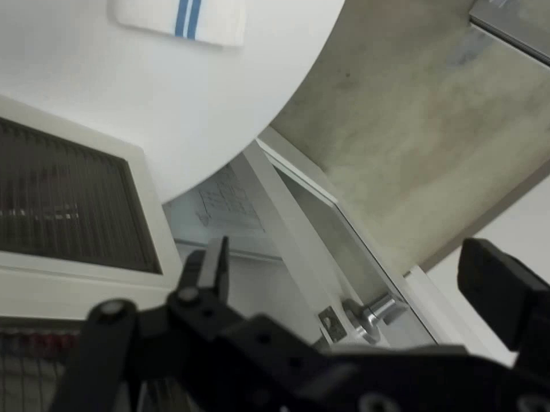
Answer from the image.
Measured from the camera, the surface at column 546, row 194 is 2.96m away.
Between the surface at column 293, row 158 and the surface at column 530, row 261, the more distant from the lens is the surface at column 530, row 261.
In this image, the depth of the surface at column 362, row 24 is roughly 1.53m.
The distance between the lens and the surface at column 483, row 200 is 3.05m.
In this image, the depth of the surface at column 531, row 249 is roughly 2.97m.
In this image, the depth of the surface at column 410, row 224 is roughly 2.87m.
